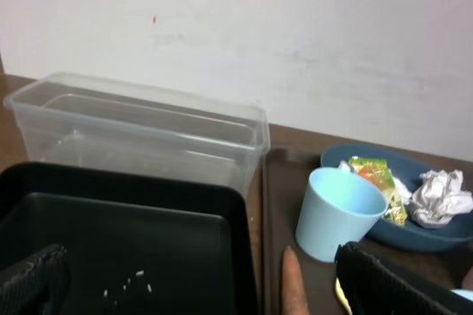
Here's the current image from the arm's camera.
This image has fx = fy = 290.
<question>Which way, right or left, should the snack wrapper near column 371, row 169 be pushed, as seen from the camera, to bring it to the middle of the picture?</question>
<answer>left</answer>
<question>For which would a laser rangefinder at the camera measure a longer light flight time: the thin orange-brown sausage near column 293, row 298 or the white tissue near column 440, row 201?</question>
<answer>the white tissue</answer>
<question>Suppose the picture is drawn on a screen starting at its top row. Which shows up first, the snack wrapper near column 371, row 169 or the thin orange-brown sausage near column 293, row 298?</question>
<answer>the snack wrapper</answer>
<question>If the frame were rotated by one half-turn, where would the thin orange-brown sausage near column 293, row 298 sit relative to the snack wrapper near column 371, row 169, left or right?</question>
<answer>right</answer>
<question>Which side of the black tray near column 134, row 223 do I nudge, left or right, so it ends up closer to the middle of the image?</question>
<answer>left</answer>
